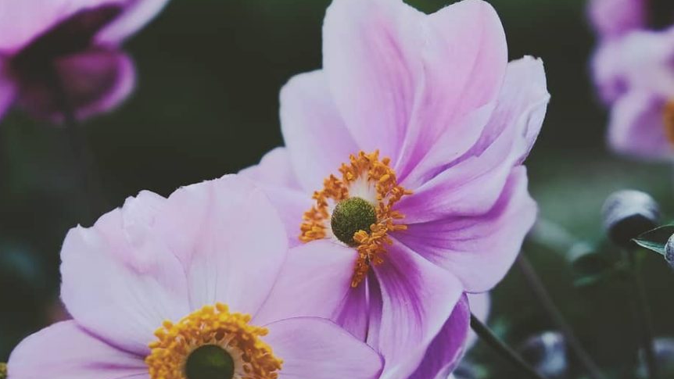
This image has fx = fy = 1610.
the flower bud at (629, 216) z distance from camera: 25 centimetres
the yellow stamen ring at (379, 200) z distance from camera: 24 centimetres
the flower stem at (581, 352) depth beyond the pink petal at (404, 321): 4 centimetres
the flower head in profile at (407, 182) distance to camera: 25 centimetres
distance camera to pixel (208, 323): 23 centimetres
